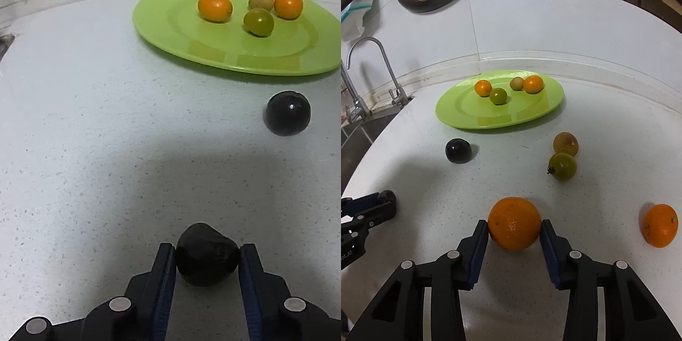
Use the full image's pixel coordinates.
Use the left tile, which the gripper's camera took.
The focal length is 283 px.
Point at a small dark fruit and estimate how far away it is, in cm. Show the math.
Position in the image: (206, 253)
Edge pixels: (177, 240), (230, 274)
Size in pixels = √((230 - 177)² + (274 - 240)²) = 63 px
Physical size ≈ 2.6 cm
Distance from the camera = focal length × physical size / size in pixels = 283 × 2.6 / 63 = 11.7 cm
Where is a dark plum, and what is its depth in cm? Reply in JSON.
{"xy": [287, 113], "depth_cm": 16.5}
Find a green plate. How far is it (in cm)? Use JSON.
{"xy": [321, 45], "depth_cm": 23.3}
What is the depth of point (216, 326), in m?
0.117
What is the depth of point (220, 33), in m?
0.240
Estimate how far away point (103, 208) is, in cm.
14.6
